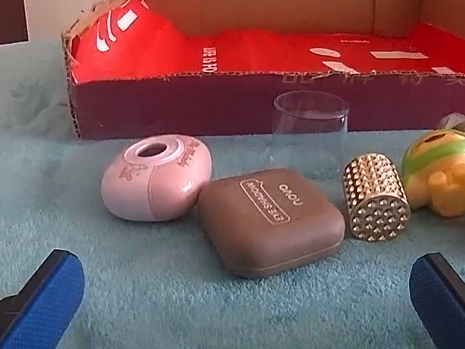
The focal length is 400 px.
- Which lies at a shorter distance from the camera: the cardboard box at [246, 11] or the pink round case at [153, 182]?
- The pink round case.
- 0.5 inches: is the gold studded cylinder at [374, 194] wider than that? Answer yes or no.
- Yes.
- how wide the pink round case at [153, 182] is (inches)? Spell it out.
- Two inches.
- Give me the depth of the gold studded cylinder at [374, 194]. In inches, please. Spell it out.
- Six inches.
